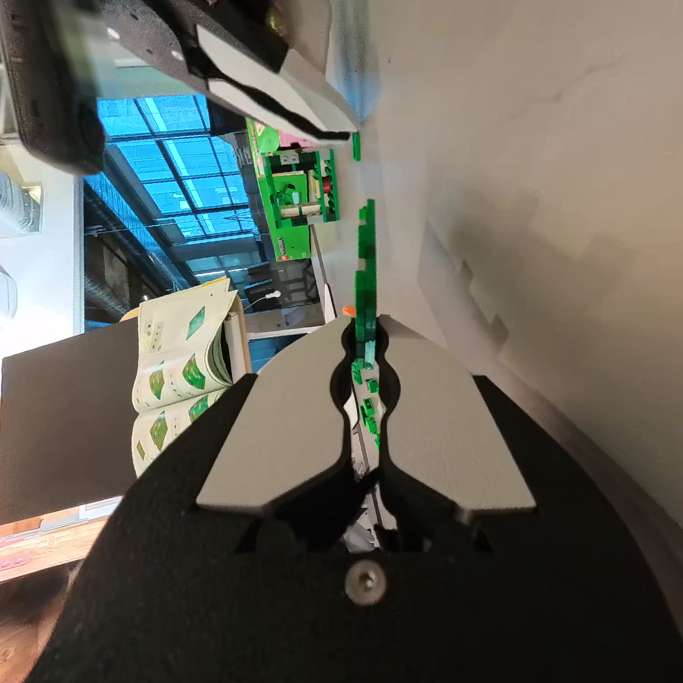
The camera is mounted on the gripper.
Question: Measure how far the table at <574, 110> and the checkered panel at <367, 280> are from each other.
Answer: approximately 6.4cm

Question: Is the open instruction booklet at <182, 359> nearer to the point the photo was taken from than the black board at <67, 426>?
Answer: yep

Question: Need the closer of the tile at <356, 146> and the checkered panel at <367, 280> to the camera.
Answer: the checkered panel

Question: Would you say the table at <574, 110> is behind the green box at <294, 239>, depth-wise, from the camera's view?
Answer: nope

